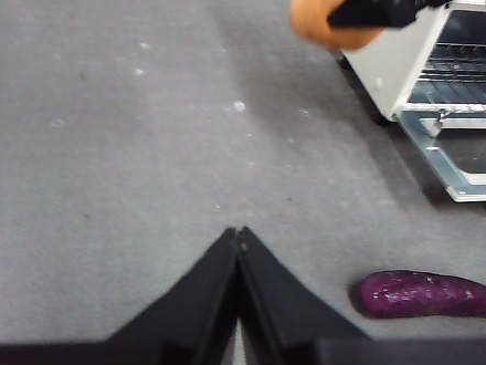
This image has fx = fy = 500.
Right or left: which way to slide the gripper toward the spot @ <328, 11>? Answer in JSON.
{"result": "right"}
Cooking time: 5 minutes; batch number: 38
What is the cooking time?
5 minutes
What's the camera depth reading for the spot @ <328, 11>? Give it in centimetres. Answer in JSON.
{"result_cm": 48.3}
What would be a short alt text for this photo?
Robot grippers over a tabletop with a small oven
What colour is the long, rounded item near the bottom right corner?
purple
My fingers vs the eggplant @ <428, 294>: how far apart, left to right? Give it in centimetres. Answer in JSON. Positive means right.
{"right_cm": 17.1}
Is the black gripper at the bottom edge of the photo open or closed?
closed
